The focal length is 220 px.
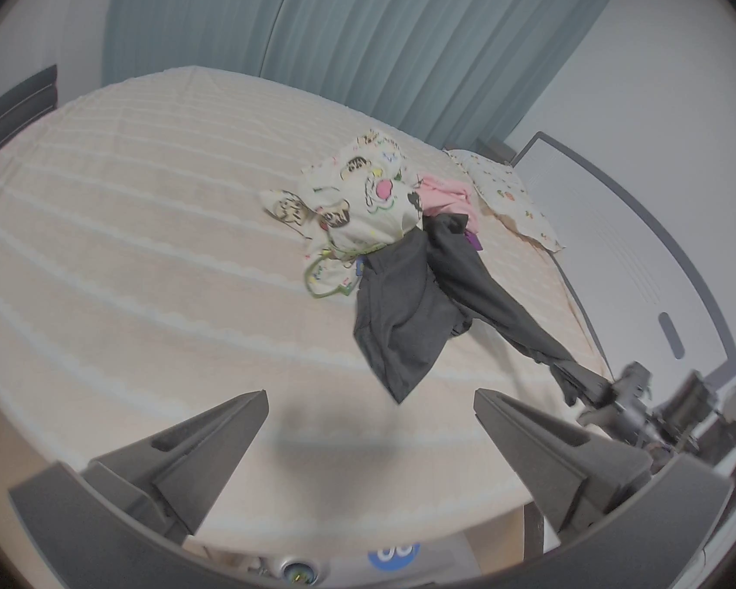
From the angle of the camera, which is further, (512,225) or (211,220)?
(512,225)

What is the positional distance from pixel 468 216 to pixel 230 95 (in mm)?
848

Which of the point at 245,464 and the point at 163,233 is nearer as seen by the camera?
the point at 245,464

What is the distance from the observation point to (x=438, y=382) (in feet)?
0.858

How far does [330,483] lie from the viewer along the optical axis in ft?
0.518

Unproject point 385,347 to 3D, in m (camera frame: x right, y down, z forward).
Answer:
(0.018, 0.056, 0.234)

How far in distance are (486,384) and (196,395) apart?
1.137ft

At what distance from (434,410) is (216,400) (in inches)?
8.78

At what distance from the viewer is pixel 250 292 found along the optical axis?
0.227 meters

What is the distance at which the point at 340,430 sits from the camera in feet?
0.617

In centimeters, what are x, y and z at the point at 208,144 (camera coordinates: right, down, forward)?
(-31.6, -29.2, 33.1)

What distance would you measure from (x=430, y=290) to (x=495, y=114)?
1730 millimetres

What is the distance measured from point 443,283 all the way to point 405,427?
0.205 metres

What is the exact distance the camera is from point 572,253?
720 mm

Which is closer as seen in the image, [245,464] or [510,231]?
[245,464]

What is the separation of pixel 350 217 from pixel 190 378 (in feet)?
0.756

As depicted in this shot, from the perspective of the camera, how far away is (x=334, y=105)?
0.854 m

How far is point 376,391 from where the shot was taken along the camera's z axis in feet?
0.739

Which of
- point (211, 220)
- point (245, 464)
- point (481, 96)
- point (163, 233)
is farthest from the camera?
point (481, 96)

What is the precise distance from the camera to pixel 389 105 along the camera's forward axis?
1.167 metres

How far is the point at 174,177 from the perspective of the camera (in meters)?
0.256

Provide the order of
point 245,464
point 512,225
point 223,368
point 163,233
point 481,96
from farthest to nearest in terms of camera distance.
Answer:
1. point 481,96
2. point 512,225
3. point 163,233
4. point 223,368
5. point 245,464

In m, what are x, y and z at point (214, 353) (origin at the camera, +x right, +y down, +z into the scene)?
(-0.139, 0.055, 0.178)
